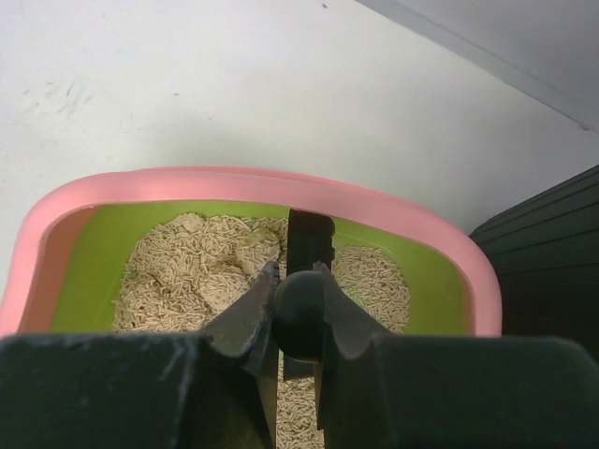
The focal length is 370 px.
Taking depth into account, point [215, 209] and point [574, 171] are 0.326 m apart.
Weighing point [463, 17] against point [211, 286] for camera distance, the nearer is point [211, 286].
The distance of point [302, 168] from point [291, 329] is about 0.240 m.
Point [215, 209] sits 0.289 m from the camera.
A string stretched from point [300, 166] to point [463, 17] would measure 0.208 m.
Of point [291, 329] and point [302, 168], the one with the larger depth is point [302, 168].
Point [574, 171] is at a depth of 0.334 m.
